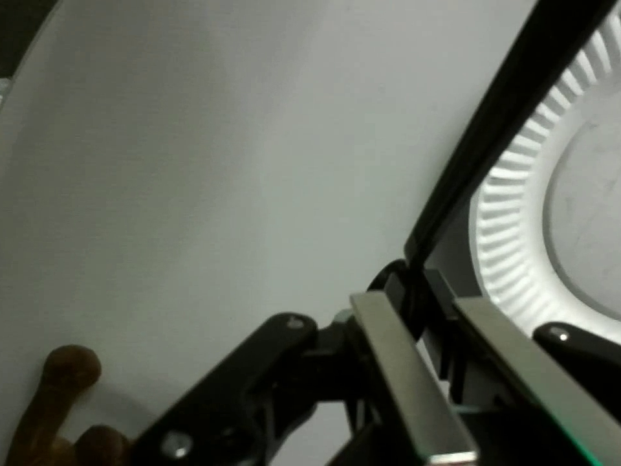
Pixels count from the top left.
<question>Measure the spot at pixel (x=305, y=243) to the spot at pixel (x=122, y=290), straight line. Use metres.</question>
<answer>0.122m</answer>
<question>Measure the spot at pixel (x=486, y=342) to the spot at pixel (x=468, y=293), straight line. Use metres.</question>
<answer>0.163m</answer>
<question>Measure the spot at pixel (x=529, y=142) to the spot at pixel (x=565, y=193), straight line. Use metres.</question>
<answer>0.035m</answer>
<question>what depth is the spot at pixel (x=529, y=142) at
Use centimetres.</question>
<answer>23.2cm</answer>
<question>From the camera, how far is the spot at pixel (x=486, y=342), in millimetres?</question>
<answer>112mm</answer>
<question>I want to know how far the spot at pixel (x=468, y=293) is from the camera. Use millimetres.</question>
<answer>267mm</answer>
